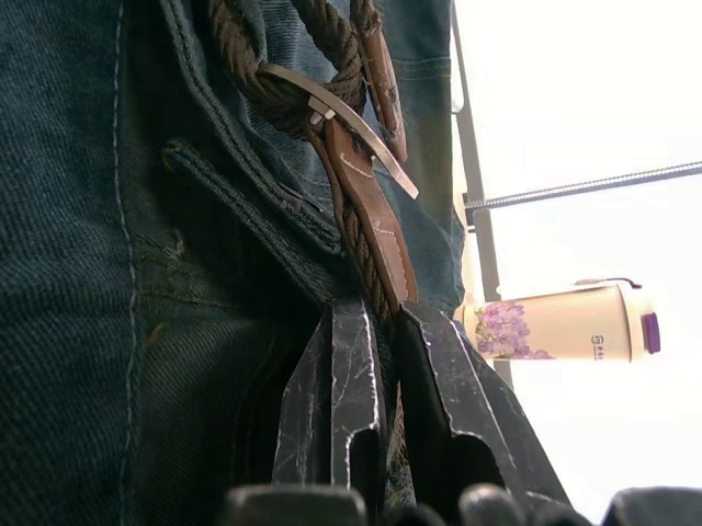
The surface at (669, 119) has a depth from the camera of 69.9 cm.
Relative to the camera, the surface at (540, 84) sits at a depth of 73.7 cm.
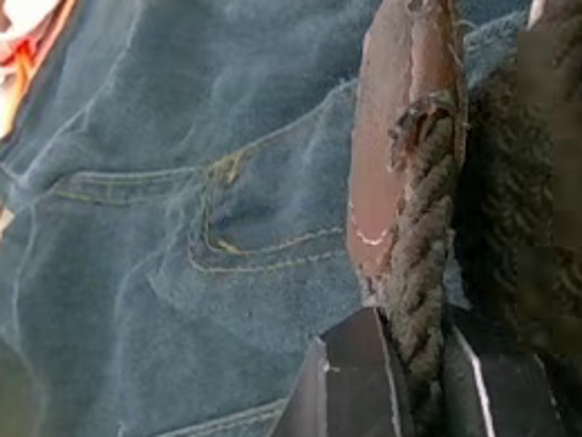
The surface at (115, 99) has a depth from the camera of 32.9 cm.
Relative to the camera, the surface at (186, 424) sits at a depth of 21.7 cm.
